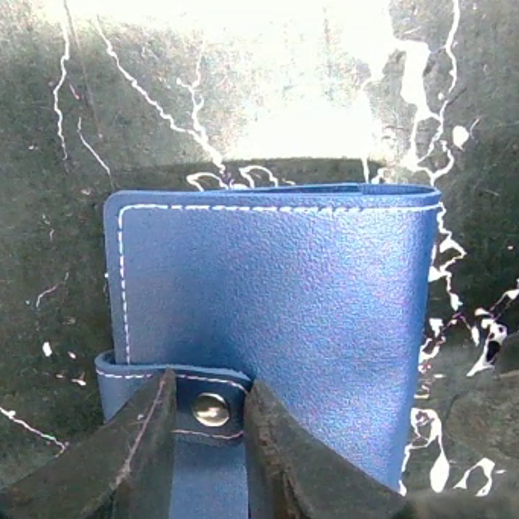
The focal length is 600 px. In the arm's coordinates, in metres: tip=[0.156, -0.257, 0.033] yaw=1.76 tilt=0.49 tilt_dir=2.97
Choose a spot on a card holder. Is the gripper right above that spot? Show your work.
Card holder: at (273, 299)
Spot straight below the gripper: (208, 393)
Offset right in the picture ≈ 0.015 m
Offset up in the picture ≈ 0.025 m
Picture right, in the arm's axes = (cos(yaw), sin(yaw)) = (cos(1.76), sin(1.76)) = (-0.188, 0.982)
Picture up, in the arm's axes = (-sin(yaw), cos(yaw)) = (-0.982, -0.188)
Move = offset right × picture right + offset up × picture up = 0.015 × (-0.188, 0.982) + 0.025 × (-0.982, -0.188) = (-0.027, 0.010) m
New position = tip + move = (0.156, -0.257) + (-0.027, 0.010) = (0.129, -0.247) m
Length of the move = √((-0.027)² + 0.010²) = 0.029 m
Lined up (within 0.02 m)? 0.029 ≥ 0.02, so no
